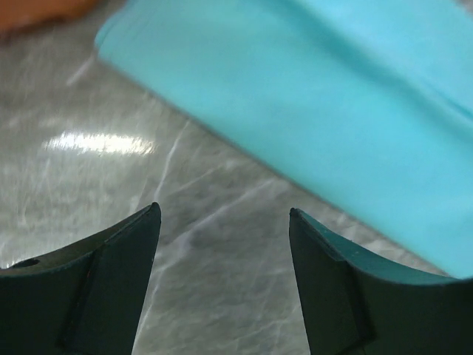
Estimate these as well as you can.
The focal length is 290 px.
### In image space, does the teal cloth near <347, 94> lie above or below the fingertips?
above

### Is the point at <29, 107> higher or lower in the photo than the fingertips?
higher

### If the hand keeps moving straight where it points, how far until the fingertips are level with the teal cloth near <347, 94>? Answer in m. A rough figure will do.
0.12 meters

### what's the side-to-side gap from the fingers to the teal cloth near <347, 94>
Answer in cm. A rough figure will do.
right: 9 centimeters

